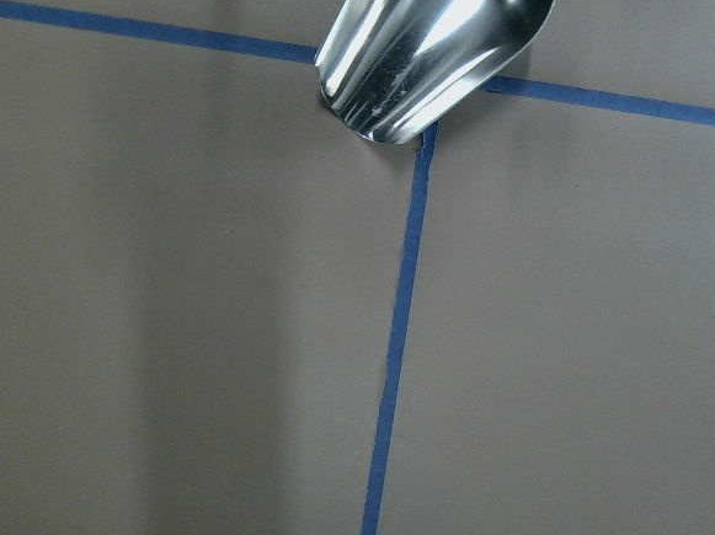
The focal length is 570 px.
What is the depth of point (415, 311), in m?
0.355
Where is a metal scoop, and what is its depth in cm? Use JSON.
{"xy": [427, 23], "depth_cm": 31.5}
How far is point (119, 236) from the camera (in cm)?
34.5
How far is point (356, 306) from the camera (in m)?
0.354
